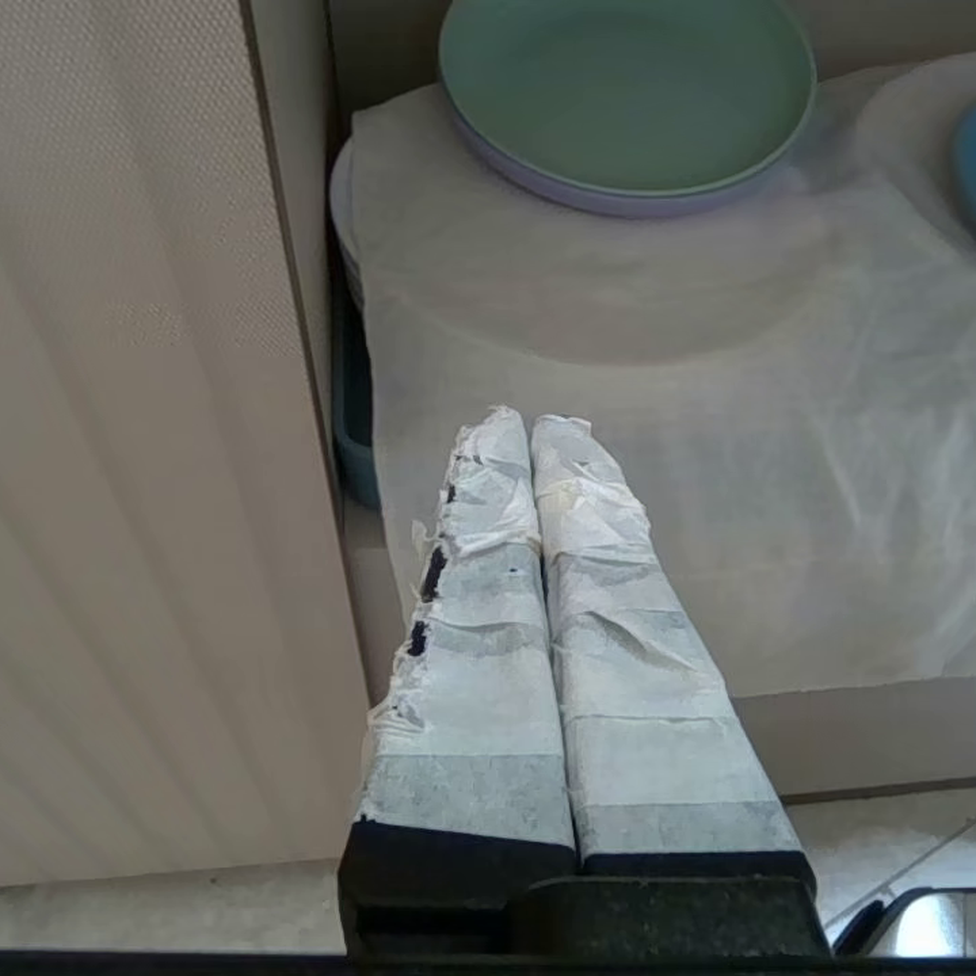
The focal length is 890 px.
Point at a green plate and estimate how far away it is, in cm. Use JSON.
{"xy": [643, 96], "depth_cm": 48.1}
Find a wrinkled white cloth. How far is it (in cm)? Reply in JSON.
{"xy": [973, 479], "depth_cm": 38.7}
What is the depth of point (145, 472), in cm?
30.6
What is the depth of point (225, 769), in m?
0.498
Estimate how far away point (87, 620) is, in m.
0.371
